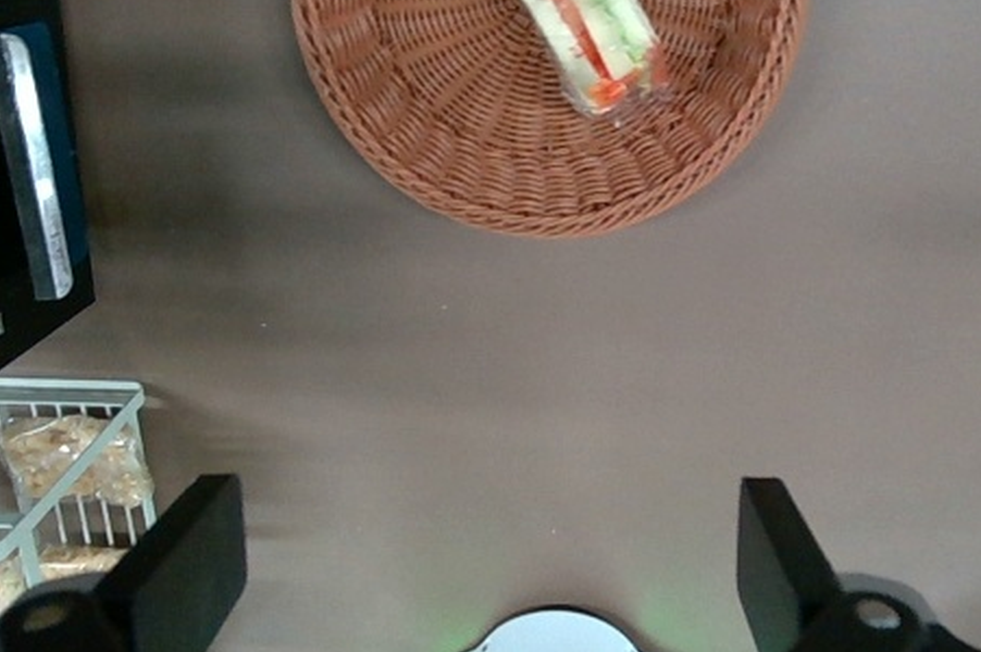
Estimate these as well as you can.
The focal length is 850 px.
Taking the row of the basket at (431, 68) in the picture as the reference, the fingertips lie below it.
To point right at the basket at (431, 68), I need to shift 67 mm left and 85 mm up.
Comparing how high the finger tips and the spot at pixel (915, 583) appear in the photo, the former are higher.
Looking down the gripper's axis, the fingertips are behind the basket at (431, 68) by 391 mm.
